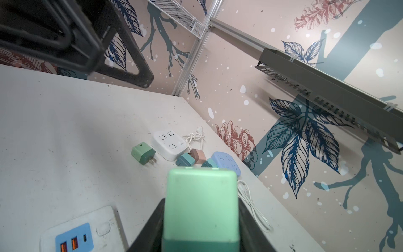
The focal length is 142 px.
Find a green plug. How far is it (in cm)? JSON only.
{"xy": [143, 154], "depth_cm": 34.8}
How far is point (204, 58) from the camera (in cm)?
80.3
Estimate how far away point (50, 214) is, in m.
0.210
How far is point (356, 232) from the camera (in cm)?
44.6
